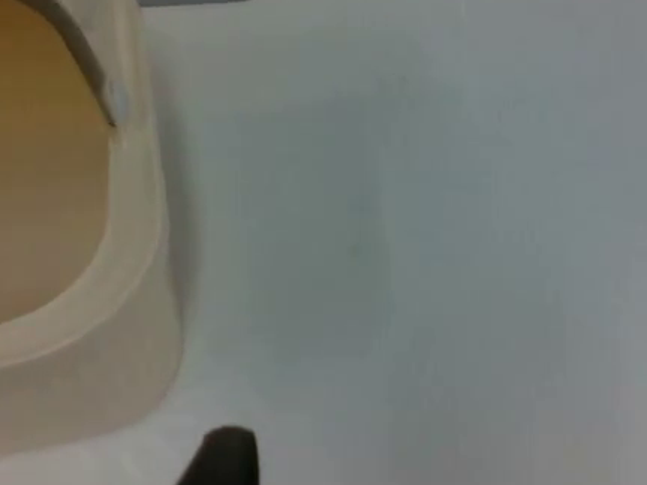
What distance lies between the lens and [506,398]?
1.596 feet

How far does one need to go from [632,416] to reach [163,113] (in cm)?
34.8

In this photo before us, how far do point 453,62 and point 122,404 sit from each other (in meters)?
0.324

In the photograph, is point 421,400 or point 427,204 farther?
point 427,204

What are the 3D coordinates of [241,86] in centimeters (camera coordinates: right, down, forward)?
(-5.6, -10.7, 62.3)

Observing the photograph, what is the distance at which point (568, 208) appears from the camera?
0.552m

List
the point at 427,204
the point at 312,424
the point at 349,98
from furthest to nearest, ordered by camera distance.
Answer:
the point at 349,98 > the point at 427,204 > the point at 312,424

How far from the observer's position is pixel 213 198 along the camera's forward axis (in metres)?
0.571

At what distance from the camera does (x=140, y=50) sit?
0.456m

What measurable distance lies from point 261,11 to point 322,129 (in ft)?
0.403

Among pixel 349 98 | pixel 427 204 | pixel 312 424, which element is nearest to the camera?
pixel 312 424

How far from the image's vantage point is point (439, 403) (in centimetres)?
48.7

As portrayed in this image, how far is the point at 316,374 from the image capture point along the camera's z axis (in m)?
0.499

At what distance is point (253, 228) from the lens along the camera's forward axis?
0.556 m

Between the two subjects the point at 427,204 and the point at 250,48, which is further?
the point at 250,48

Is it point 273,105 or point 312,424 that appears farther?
point 273,105

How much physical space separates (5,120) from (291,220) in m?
0.190

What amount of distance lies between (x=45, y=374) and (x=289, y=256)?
0.193 metres

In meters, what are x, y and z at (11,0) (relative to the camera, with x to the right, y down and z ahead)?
(-0.122, -0.095, 0.356)

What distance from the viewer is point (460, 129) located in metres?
0.591

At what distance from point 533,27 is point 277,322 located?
0.285 m

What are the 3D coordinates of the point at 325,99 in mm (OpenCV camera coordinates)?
(1, -96, 612)

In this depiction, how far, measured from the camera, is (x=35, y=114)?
1.854 ft
